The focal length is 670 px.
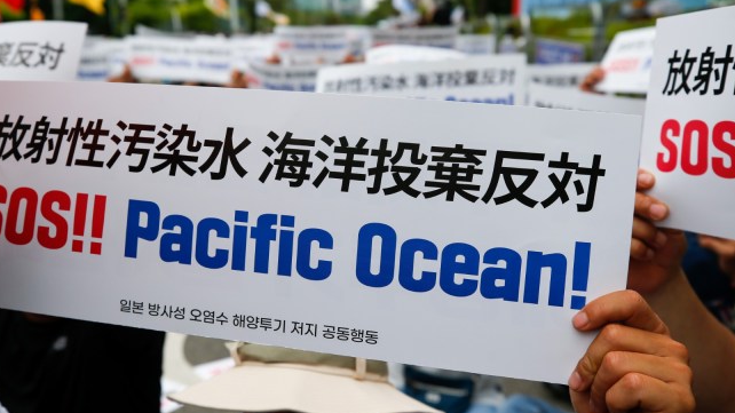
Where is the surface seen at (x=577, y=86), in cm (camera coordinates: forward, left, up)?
(452, -141, 81)

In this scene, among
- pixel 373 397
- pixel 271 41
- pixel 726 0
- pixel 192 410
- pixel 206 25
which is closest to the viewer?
pixel 373 397

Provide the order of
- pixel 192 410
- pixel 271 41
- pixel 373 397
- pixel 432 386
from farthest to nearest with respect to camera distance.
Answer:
pixel 271 41 > pixel 192 410 > pixel 432 386 > pixel 373 397

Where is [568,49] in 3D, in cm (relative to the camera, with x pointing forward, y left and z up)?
(811, -242, 189)

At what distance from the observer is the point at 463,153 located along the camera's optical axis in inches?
46.2

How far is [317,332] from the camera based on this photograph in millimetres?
1194

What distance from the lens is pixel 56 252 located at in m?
1.27

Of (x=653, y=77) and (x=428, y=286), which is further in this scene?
(x=653, y=77)

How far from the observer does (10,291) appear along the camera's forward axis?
1.27 m

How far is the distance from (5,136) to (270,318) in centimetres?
65

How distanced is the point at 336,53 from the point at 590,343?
21.9 ft

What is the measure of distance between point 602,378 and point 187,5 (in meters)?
57.6

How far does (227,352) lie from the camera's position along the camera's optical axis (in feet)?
15.1

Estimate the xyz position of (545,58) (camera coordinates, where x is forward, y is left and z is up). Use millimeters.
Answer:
(8566, -2263, 1881)

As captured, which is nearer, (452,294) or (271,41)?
(452,294)

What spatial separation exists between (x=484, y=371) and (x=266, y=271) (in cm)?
42

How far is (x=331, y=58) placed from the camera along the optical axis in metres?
7.45

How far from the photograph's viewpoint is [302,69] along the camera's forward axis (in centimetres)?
517

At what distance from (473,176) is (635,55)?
2.87 meters

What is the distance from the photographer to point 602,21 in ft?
23.9

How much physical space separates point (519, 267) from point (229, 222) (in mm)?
523

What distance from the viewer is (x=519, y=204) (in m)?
1.16

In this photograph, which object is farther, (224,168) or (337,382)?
(337,382)
